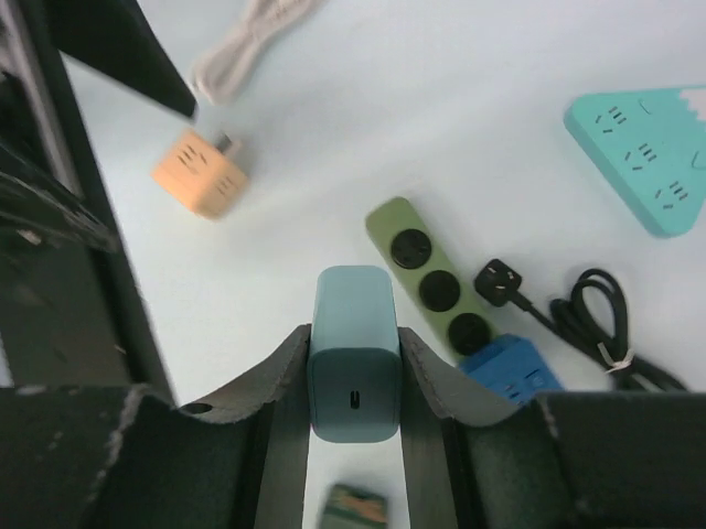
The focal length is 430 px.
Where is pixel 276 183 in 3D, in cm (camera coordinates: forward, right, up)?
(43.4, -8.2, 8.5)

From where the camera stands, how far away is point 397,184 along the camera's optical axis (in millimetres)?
420

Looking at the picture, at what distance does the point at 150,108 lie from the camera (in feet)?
1.488

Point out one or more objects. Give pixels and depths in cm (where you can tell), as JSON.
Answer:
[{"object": "black cable", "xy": [585, 320]}, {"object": "blue cube adapter", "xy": [510, 369], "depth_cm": 31.1}, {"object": "strip", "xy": [430, 289], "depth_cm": 38.2}, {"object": "pale teal plug", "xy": [353, 351], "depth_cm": 12.9}]

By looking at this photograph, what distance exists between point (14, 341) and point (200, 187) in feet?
0.879

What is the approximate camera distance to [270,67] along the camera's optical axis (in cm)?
44.2

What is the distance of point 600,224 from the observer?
1.298 feet

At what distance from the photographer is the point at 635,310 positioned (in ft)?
1.270

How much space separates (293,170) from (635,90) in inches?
12.51

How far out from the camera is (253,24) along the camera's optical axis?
44.5cm

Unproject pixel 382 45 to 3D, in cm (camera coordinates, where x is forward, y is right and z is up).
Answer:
(43.0, 2.4, 22.3)

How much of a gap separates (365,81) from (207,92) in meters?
0.164

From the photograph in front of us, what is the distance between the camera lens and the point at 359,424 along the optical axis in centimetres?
13.8

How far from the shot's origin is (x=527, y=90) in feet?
1.347

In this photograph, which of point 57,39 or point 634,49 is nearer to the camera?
point 57,39

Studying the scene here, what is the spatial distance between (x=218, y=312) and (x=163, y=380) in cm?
9.0

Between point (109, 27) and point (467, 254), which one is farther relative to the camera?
point (467, 254)
